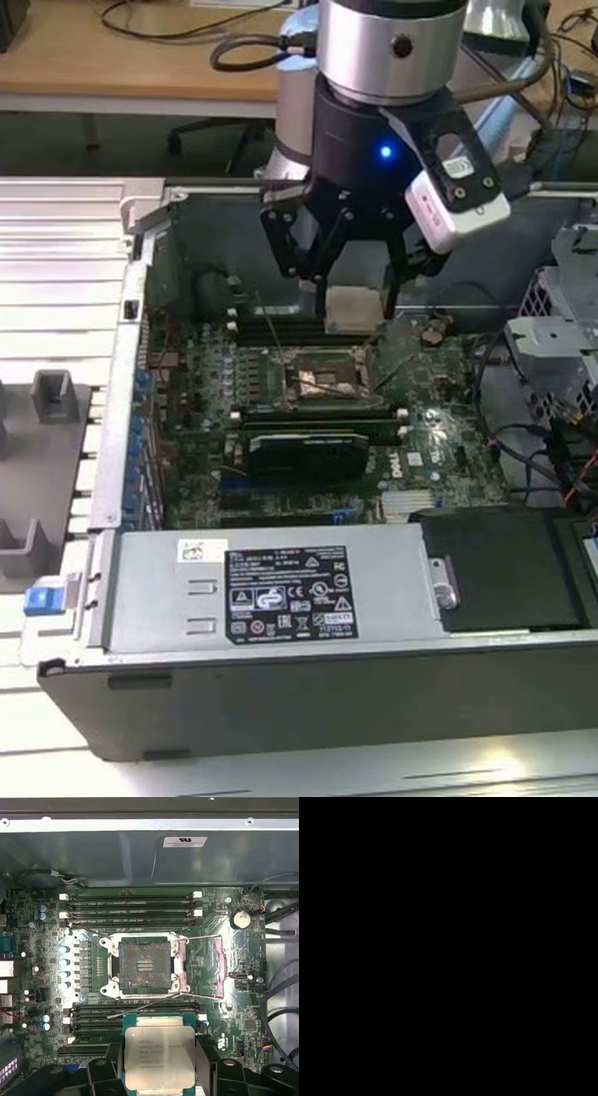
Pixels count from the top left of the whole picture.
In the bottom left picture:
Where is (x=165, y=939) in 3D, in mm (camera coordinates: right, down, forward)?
(18, -7, 286)

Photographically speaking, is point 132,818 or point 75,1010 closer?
point 132,818

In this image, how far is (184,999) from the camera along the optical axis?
287mm

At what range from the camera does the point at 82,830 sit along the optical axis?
0.138 metres

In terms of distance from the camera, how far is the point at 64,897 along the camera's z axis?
0.267m

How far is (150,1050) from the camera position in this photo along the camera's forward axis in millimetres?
143

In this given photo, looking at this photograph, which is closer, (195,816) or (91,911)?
(195,816)

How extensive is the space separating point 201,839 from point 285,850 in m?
0.071

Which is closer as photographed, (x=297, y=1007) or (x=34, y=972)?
(x=34, y=972)

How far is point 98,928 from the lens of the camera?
0.934 ft

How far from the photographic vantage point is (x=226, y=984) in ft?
0.950

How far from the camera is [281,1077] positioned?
98 millimetres

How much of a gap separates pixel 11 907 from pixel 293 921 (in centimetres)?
34.3

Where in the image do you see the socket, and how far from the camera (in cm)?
(145,966), 28.3 cm

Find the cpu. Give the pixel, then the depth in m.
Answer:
(159,1055), 0.142 m

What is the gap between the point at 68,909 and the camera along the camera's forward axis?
276 mm

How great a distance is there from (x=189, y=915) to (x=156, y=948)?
0.174 feet

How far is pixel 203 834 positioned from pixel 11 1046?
0.924 ft

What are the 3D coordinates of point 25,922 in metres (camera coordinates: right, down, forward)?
(-0.144, -0.028, 0.283)
